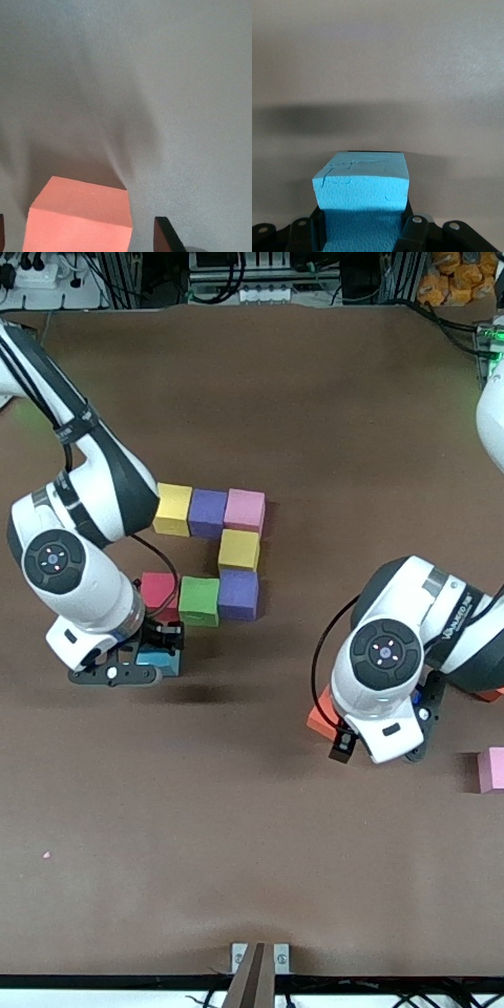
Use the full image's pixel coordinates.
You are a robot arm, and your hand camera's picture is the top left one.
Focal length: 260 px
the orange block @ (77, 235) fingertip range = 0.016 metres
